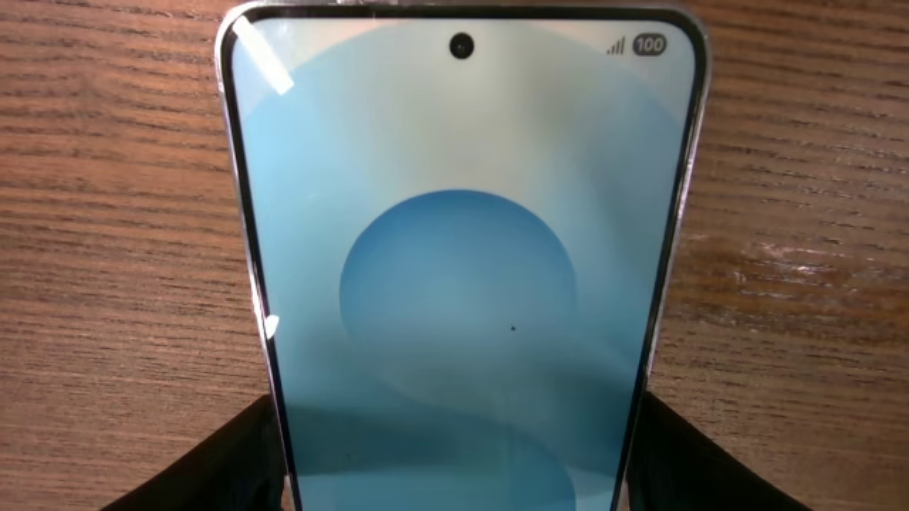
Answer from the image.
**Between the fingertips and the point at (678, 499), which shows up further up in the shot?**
the fingertips

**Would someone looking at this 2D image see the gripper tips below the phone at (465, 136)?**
yes

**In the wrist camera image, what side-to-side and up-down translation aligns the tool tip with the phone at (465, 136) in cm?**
right 0.2, up 5.8

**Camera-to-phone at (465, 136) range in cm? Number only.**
6.8

